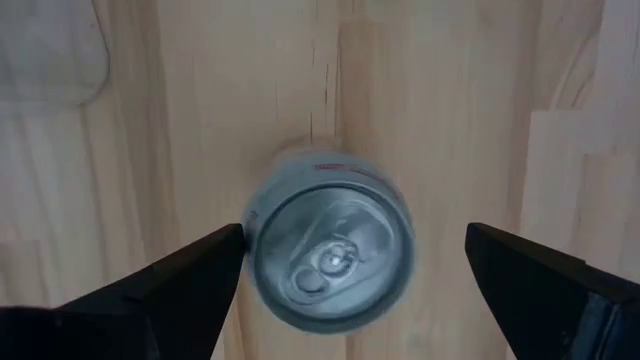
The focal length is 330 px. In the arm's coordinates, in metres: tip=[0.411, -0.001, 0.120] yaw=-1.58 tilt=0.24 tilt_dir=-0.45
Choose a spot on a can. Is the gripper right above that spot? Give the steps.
Can: at (327, 220)
Spot straight below the gripper: (352, 240)
Gap right in the image ≈ -0.009 m
Gap up in the image ≈ 0.008 m
Image right, in the arm's axes = (cos(yaw), sin(yaw)) = (cos(-1.58), sin(-1.58)) = (-0.009, -1.000)
Image up, in the arm's axes = (-sin(yaw), cos(yaw)) = (1.000, -0.009)
Move = gap right × image right + gap up × image up = -0.009 × (-0.009, -1.000) + 0.008 × (1.000, -0.009) = (0.008, 0.009) m
Goal = tip + move = (0.411, -0.001) + (0.008, 0.009) = (0.419, 0.008) m
Distance to move = √(0.008² + 0.009²) = 0.012 m
Lined up (within 0.02 m)? 0.012 < 0.02, so yes
